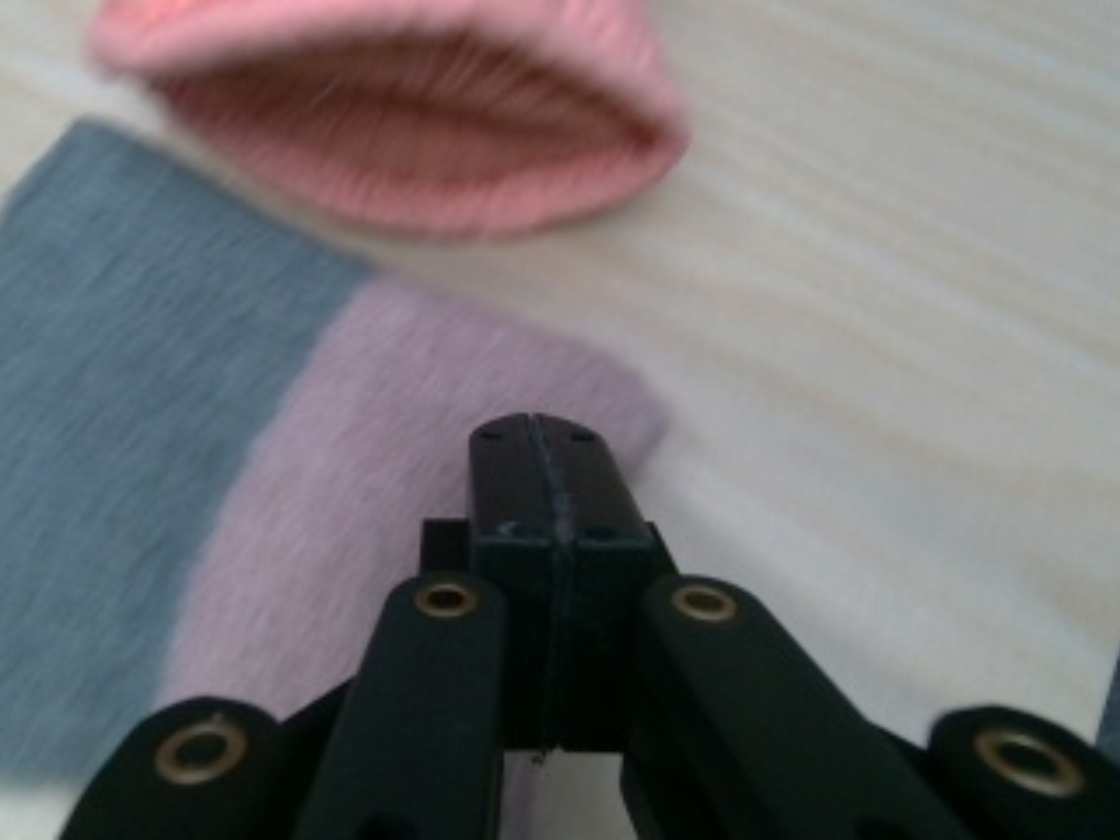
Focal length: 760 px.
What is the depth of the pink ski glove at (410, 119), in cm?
14.6
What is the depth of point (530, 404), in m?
0.137
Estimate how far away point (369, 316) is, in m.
0.141
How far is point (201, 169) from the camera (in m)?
0.151
